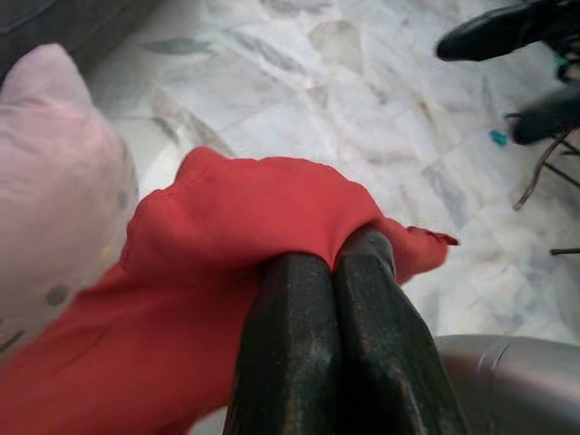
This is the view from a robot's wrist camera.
Okay, the spot at pixel x=328, y=120 versus the spot at pixel x=61, y=70: which one's closer to the camera? Answer in a sentence. -> The closer one is the spot at pixel x=61, y=70.
Of the spot at pixel x=262, y=128 and the spot at pixel x=83, y=147, which lies nearer to the camera? Answer in a sentence. -> The closer one is the spot at pixel x=83, y=147.
Depth comparison between the spot at pixel x=224, y=205 and the spot at pixel x=6, y=124: which is farther? Tell me briefly. -> Looks like the spot at pixel x=6, y=124.
Let me know whether the spot at pixel x=197, y=88 is farther from the camera than 200 centimetres. Answer yes or no. -> no
